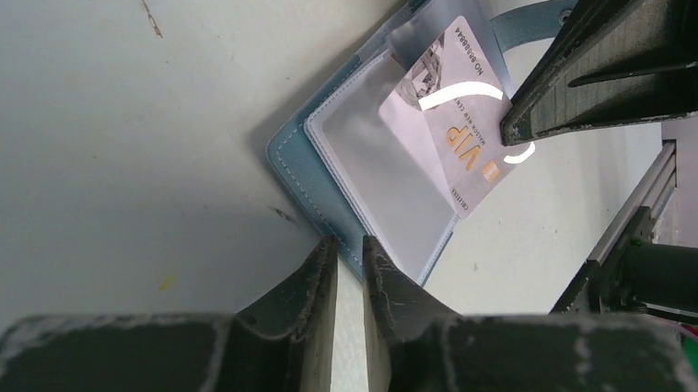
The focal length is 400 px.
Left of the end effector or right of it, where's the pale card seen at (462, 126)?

right

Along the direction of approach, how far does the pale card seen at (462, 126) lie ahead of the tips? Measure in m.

0.06

